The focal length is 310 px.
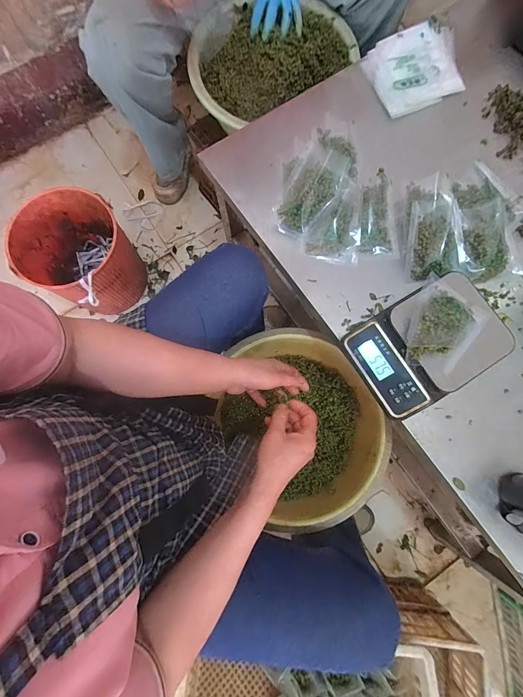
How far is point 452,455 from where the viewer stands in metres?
0.476

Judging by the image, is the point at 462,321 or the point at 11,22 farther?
the point at 11,22

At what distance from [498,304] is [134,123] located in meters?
0.902

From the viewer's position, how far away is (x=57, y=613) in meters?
0.198

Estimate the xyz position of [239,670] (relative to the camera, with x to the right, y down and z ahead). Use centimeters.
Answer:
(-4.7, 68.5, 66.7)

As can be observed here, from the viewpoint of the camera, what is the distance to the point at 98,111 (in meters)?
1.135

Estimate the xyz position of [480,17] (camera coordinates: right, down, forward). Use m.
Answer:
(0.483, -0.732, 0.692)

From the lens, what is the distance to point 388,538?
0.873 metres

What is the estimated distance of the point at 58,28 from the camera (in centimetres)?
91.0

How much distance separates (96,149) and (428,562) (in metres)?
1.696

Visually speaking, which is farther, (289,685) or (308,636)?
(289,685)

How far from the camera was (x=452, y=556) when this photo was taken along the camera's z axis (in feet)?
2.872

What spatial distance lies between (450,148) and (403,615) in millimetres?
969

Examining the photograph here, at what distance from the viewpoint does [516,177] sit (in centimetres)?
58.2

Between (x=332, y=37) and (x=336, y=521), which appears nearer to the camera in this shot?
(x=336, y=521)

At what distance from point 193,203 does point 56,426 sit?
1.013 meters

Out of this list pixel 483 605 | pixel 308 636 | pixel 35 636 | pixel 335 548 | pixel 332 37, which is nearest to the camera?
pixel 35 636

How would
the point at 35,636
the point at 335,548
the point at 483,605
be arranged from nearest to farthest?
the point at 35,636
the point at 335,548
the point at 483,605

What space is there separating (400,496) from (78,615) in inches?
35.39

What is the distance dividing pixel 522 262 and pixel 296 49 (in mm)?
652

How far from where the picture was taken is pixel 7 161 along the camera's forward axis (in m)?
1.101

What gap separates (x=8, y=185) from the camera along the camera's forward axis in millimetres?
1083

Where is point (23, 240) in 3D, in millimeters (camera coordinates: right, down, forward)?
(-604, -274, 795)
